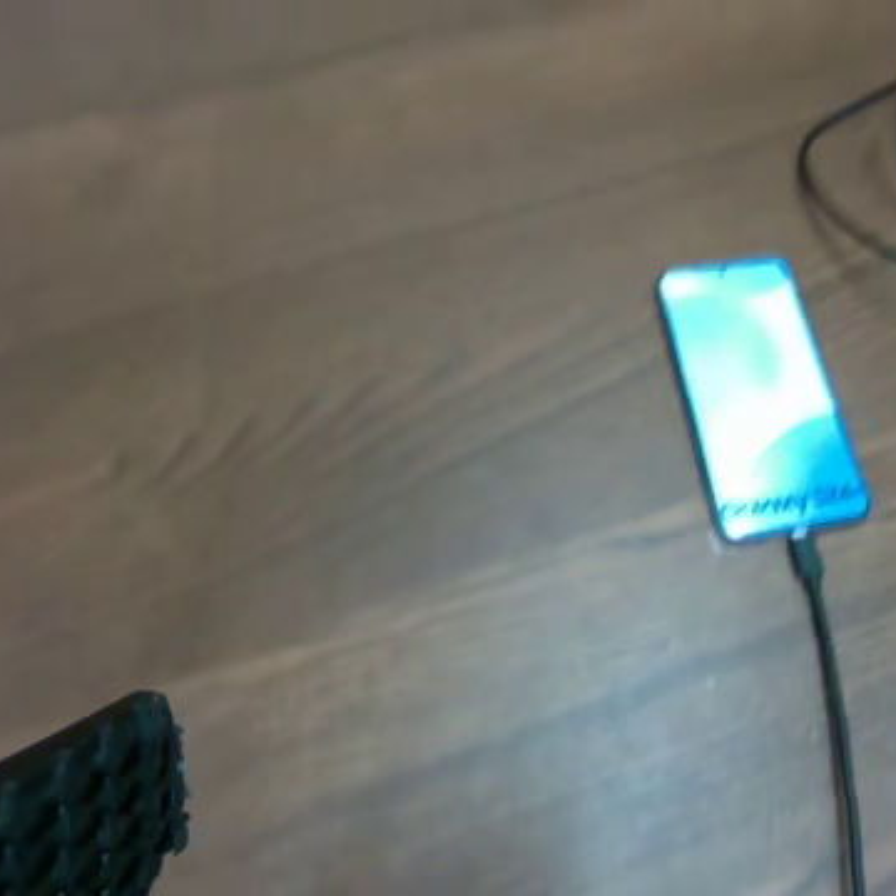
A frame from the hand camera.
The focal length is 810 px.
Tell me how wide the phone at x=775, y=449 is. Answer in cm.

7.5 centimeters

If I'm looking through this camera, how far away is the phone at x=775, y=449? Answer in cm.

40.2 centimeters

